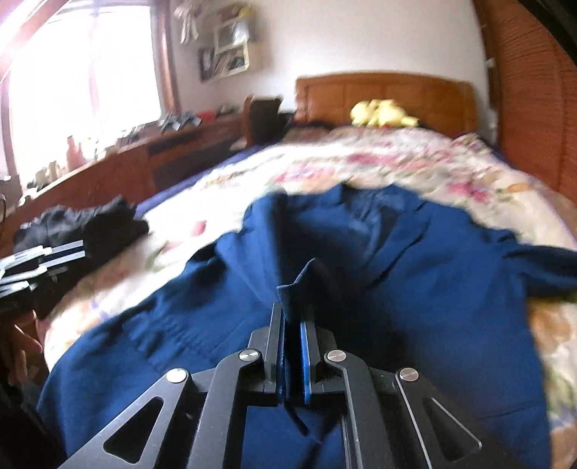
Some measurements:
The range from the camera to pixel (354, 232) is 35.5 centimetres.
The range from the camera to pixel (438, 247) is 28.0 centimetres.
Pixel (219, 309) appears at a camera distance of 23.4 centimetres.
